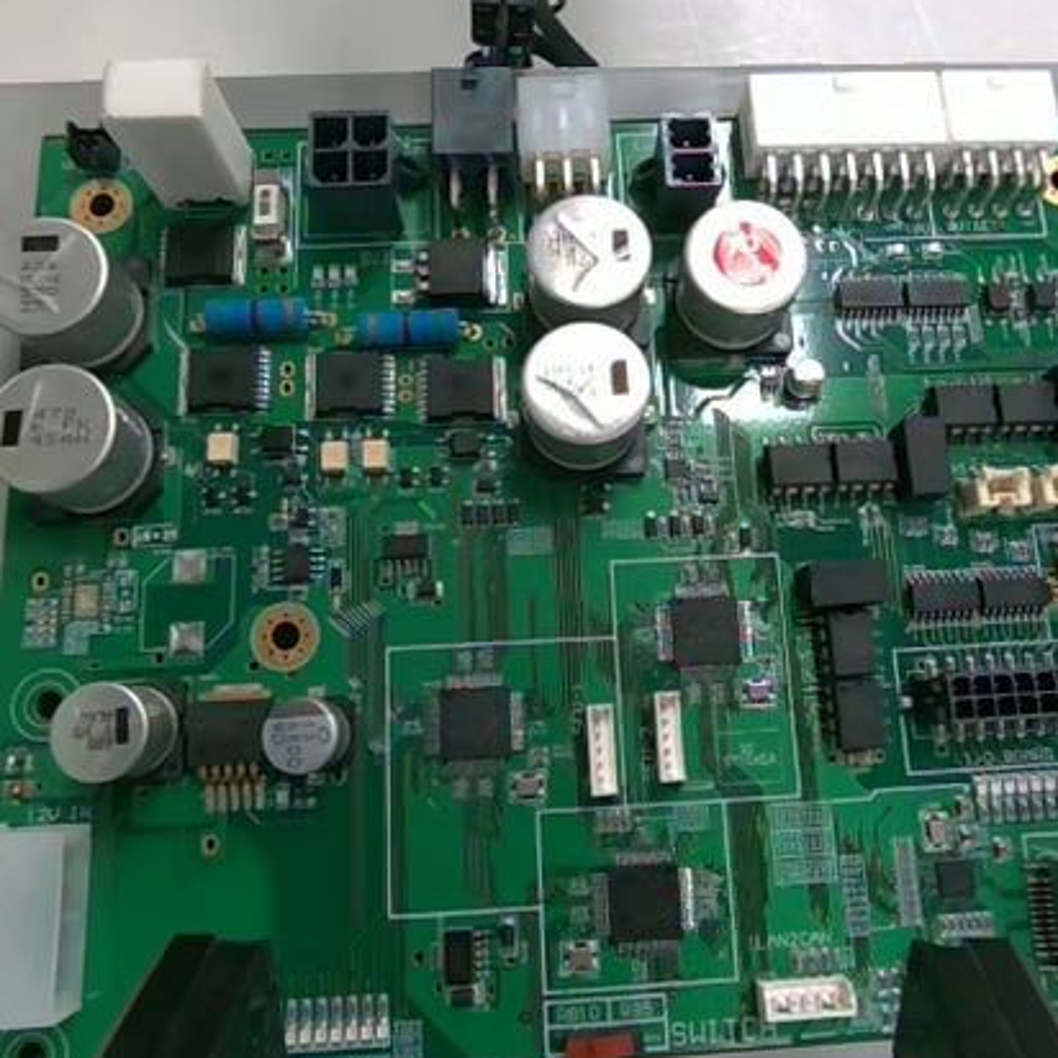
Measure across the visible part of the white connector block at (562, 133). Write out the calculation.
Actual span ≈ 1.4 cm
Opposite edges: (520, 133), (609, 133)
Span in pixels = 609 - 520 = 89 px
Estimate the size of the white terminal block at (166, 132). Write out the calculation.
Actual span ≈ 1.8 cm
Opposite edges: (112, 135), (240, 130)
Span in pixels = √((240 - 112)² + (135 - 130)²) = 128 px
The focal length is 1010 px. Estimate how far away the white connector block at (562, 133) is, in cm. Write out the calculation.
Depth = focal length · actual span / span in pixels = 1010 · 1.4 / 89 = 15.9 cm
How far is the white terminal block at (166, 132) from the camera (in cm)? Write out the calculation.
Depth = focal length · actual span / span in pixels = 1010 · 1.8 / 128 = 14.2 cm
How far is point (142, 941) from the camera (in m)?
0.133
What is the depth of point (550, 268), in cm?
14.1
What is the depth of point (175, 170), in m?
0.148
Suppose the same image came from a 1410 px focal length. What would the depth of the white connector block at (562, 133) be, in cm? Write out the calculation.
Depth = focal length · actual span / span in pixels = 1410 · 1.4 / 89 = 22.2 cm
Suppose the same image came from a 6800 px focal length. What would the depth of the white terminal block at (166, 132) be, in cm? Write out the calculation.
Depth = focal length · actual span / span in pixels = 6800 · 1.8 / 128 = 95.6 cm
